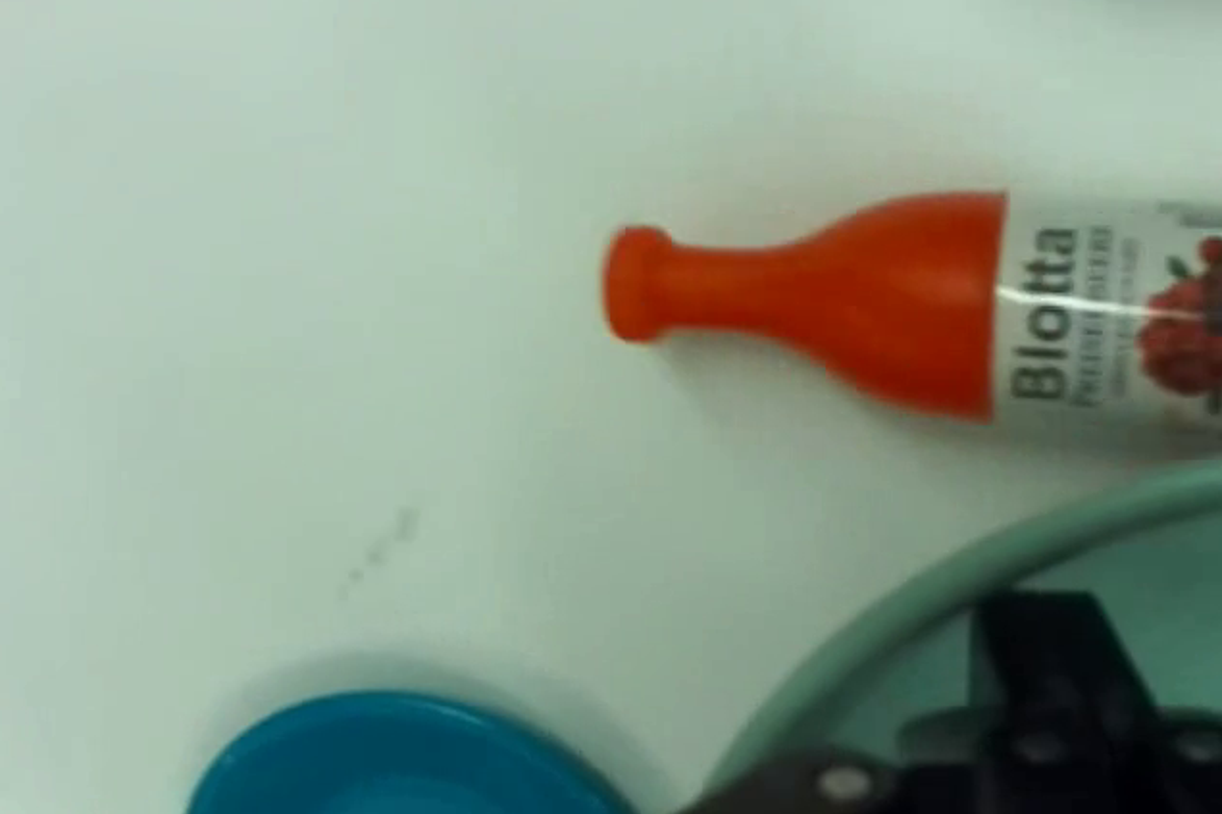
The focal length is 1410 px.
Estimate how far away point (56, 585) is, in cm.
27.4
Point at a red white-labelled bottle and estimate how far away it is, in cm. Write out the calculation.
Pixel: (926, 305)
Edges: (1012, 426), (1022, 196)
Apparent size = √((1022 - 1012)² + (426 - 196)²) = 230 px
Physical size ≈ 3.2 cm
Depth = focal length × physical size / apparent size = 1410 × 3.2 / 230 = 19.6 cm
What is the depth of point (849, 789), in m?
0.119
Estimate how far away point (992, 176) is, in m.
0.210
